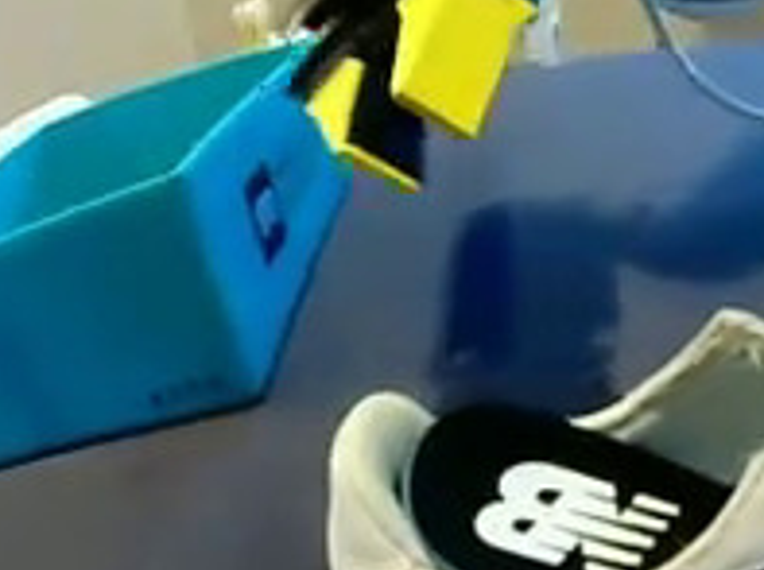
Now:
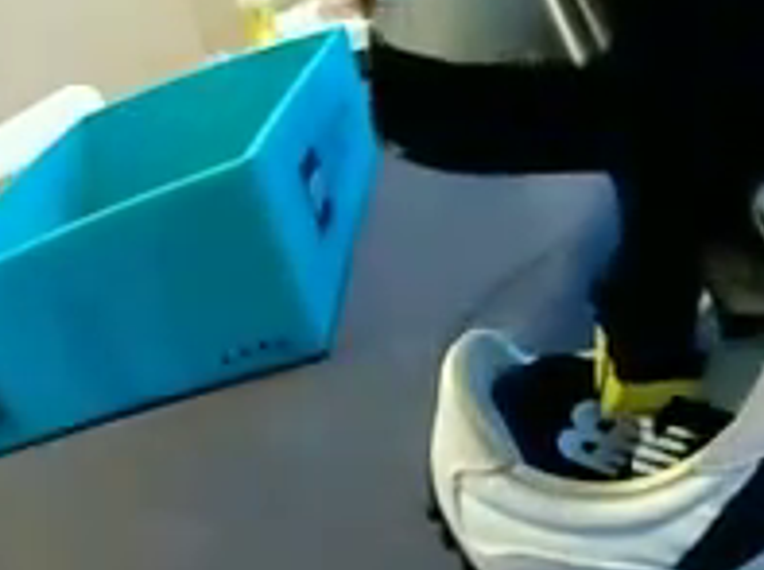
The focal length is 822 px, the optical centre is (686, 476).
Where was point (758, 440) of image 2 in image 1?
[739, 555]
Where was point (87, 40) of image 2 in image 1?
[86, 51]
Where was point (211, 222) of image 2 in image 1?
[139, 244]
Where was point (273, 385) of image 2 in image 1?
[206, 430]
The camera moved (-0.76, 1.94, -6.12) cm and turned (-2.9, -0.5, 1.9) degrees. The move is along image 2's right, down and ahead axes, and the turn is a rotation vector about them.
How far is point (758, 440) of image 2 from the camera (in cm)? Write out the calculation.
Match in image 1: (739, 555)
Lens distortion: small
Corrected for the turn = (739, 555) rotated by (2.9, 0.5, -1.9) degrees = (748, 511)
Disparity in y = 511 - 440 = 71 px
Pixels from centre = 511 - 476 = 35 px
Depth = (focal length * move down - pixels from centre * move ahead) / disparity = (822 * 1.94 - 35 * (-6.12)) / 71 = (1594.68 - (-214.2)) / 71 = 1808.88 / 71 = 25.5 cm
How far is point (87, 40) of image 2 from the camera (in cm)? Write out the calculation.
Match in image 1: (86, 51)
Lens distortion: too large to triangulate
Estimated depth ~ 174.1 cm
